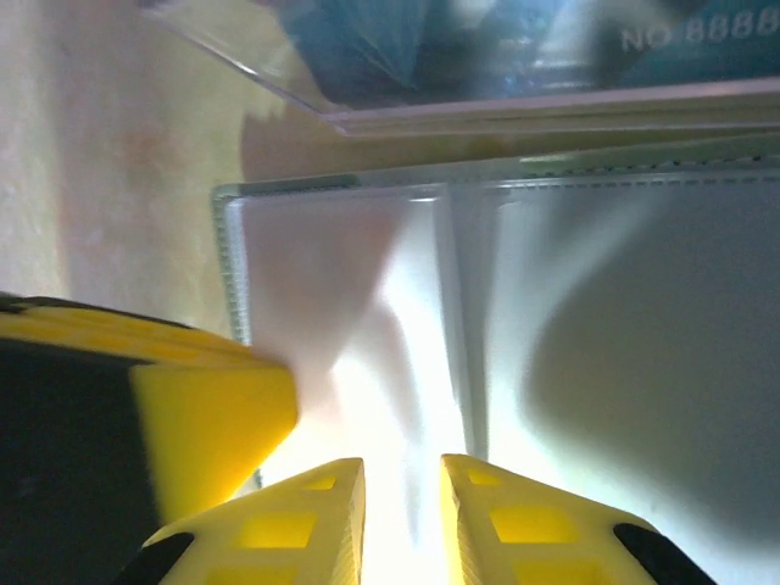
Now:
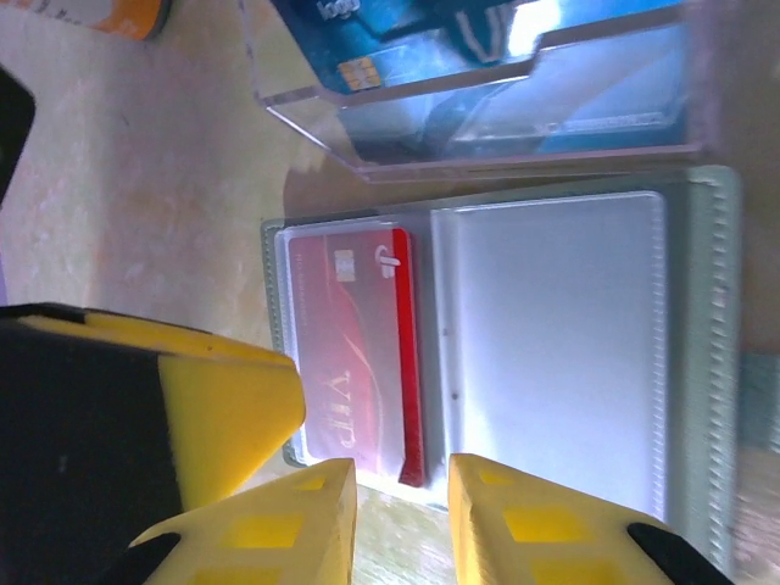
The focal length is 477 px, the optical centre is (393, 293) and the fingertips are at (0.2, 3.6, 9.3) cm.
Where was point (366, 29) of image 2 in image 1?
out of view
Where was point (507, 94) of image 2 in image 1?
out of view
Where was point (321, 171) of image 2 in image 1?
[283, 118]
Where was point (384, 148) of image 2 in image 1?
[363, 84]
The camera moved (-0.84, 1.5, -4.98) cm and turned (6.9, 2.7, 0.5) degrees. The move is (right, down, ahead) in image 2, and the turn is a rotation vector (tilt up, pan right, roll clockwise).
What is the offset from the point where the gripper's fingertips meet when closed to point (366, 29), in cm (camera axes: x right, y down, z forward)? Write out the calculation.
Same point in image 1: out of view, so can't triangulate
Depth by eye ≈ 11.4 cm
Right of the camera = (x - centre x) × depth / focal length = (366 - 393) × 11.4 / 477 = -0.6 cm
Down from the camera = (y - centre y) × depth / focal length = (29 - 293) × 11.4 / 477 = -6.3 cm
From the fingertips = (right, down, depth) - fingertips = (-0.6, -6.3, 11.4) - (0.2, 3.6, 9.3) = (-0.8, -9.9, 2.1) cm
Would the fingertips close on that exact spot? no
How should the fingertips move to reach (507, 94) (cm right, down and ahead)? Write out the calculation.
Same point in image 1: out of view, so can't triangulate
Depth by eye ≈ 9.9 cm
Right of the camera = (x - centre x) × depth / focal length = (507 - 393) × 9.9 / 477 = 2.4 cm
Down from the camera = (y - centre y) × depth / focal length = (94 - 293) × 9.9 / 477 = -4.1 cm
From the fingertips = (right, down, depth) - fingertips = (2.4, -4.1, 9.9) - (0.2, 3.6, 9.3) = (2.2, -7.7, 0.6) cm
Would the fingertips close on that exact spot? no
